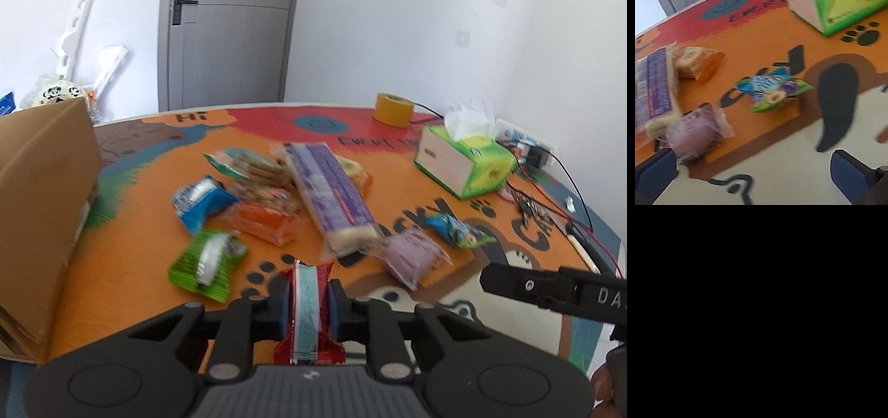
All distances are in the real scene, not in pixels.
Point 807,31 and point 808,102: distance? Roughly is fine. ~116 millimeters
Length of the straight line joining point 814,163 and the purple bun at 695,134? Roughly is fine. ~89 millimeters
Compare the depth of the purple bun at 695,134 and point 689,65; which is closer to the camera? the purple bun at 695,134
Point 783,17 and point 808,102: which one is nearer to the camera? point 808,102
Which of the two, point 807,31 or point 822,158, is further from the camera? point 807,31
Estimate how far from the lens point 815,161 is. Roughly is fine. ~181 millimeters
